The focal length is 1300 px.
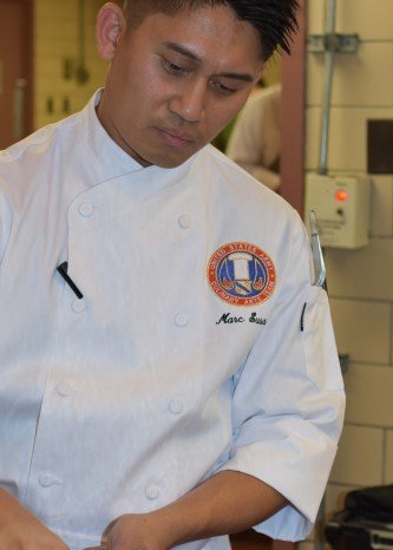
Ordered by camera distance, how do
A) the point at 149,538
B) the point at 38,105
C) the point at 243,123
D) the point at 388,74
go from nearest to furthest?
the point at 149,538, the point at 388,74, the point at 243,123, the point at 38,105

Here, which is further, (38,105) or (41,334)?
(38,105)

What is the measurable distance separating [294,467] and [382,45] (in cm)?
172

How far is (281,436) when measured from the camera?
191 cm

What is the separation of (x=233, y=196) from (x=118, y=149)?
0.68ft

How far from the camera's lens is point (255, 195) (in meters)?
2.06

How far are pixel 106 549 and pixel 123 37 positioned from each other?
722 mm

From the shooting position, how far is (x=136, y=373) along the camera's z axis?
186 centimetres

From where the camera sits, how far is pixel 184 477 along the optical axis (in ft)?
6.15

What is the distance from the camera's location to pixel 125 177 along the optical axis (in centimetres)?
194

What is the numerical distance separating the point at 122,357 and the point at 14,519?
444mm

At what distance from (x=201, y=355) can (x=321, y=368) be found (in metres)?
0.19

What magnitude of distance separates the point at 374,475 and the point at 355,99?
3.19 ft

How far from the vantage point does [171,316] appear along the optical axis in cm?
190

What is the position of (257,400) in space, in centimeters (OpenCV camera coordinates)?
(9, 19, 197)

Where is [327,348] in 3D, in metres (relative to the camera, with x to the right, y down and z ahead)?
(0.20, 0.11, 2.00)

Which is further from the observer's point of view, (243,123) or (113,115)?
(243,123)

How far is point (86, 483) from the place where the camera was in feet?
6.06

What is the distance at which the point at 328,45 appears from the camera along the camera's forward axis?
3.33 meters

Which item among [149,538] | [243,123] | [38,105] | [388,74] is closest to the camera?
[149,538]

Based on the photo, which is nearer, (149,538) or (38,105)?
(149,538)

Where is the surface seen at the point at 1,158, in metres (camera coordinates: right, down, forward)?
(-0.29, -0.18, 1.96)

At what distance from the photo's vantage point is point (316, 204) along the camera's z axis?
3300mm
